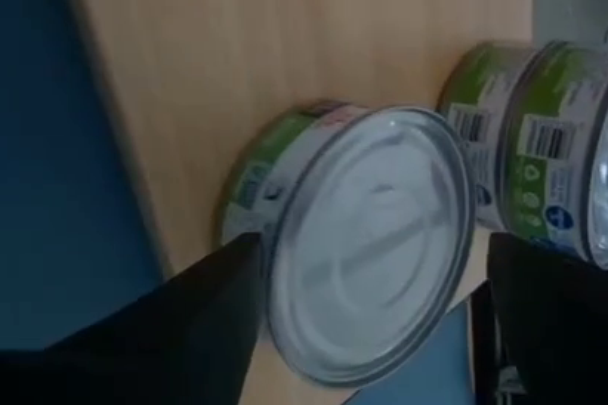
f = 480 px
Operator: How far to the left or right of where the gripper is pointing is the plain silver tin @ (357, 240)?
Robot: 0.4 cm to the left.
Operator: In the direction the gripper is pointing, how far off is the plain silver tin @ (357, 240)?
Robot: 1.7 cm.
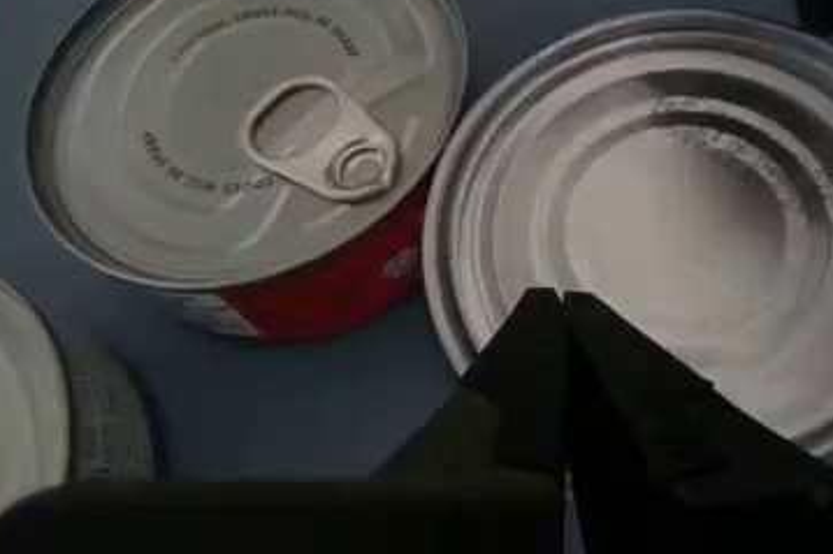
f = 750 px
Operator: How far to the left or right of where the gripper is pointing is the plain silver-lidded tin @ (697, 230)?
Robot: 1.7 cm to the right.
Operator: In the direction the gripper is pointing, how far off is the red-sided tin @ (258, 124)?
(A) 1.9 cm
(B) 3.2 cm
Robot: (B) 3.2 cm
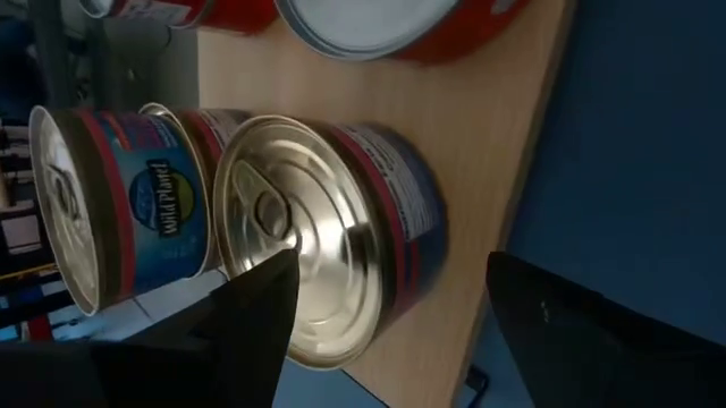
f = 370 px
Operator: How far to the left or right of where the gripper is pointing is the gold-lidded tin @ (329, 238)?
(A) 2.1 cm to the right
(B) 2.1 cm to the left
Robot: (B) 2.1 cm to the left
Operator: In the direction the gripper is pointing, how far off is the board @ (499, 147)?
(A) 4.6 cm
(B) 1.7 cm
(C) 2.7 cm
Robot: (B) 1.7 cm
